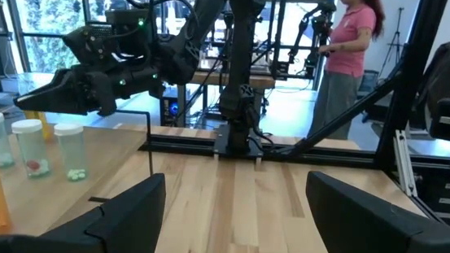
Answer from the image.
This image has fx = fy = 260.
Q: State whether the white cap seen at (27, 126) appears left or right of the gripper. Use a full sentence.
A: The side of the gripper that the white cap seen at (27, 126) is on is the left.
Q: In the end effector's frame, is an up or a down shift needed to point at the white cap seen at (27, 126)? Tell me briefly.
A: It's down.
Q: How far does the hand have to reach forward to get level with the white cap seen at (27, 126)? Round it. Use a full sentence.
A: For the fingertips to be even with the white cap seen at (27, 126), the arm must advance 6 inches.
